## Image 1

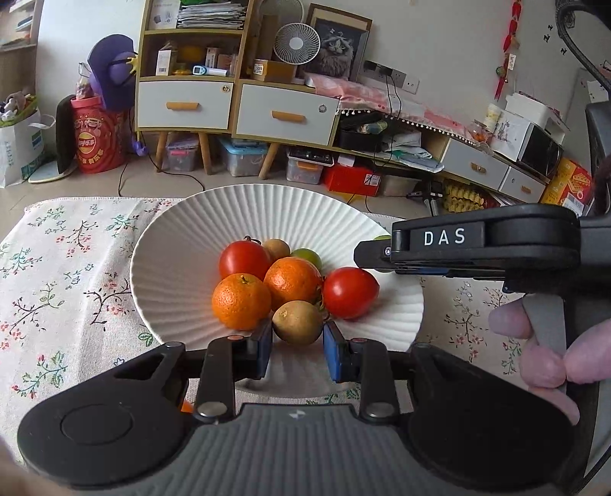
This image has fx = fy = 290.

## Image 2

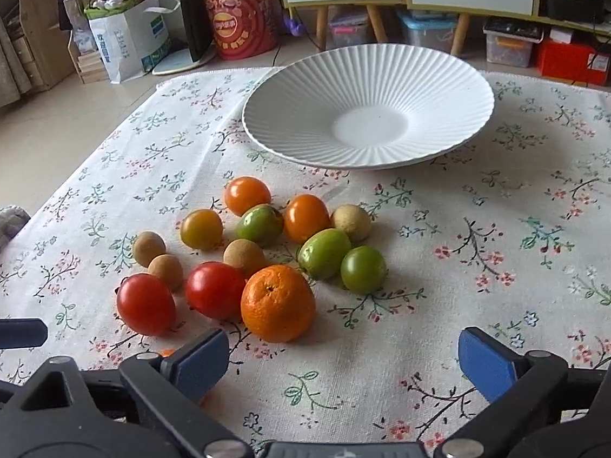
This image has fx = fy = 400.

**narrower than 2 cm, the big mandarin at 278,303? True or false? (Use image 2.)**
false

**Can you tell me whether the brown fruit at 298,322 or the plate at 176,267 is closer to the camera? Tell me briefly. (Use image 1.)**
Should be the brown fruit.

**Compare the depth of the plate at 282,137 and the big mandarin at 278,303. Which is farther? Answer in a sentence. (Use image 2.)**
That would be the plate.

